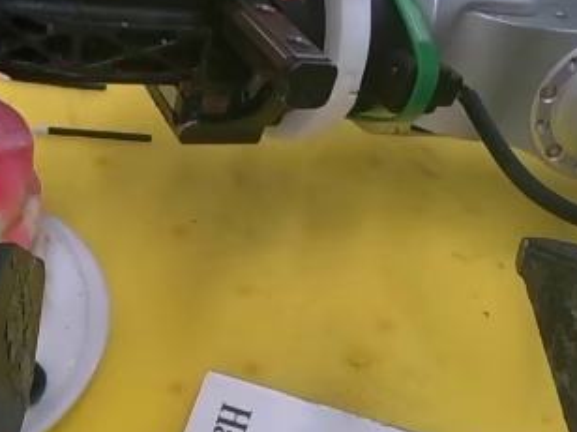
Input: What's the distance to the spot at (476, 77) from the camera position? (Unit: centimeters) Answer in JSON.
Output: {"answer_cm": 24.9}
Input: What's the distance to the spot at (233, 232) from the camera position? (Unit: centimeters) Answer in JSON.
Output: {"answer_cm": 27.5}
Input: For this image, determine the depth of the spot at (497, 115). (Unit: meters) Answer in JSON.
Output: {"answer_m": 0.260}
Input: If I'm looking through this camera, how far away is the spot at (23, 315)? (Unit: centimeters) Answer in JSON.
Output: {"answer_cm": 8.9}
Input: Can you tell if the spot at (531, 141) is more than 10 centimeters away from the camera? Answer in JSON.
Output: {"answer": true}
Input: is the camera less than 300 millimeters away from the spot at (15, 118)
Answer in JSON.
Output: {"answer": true}
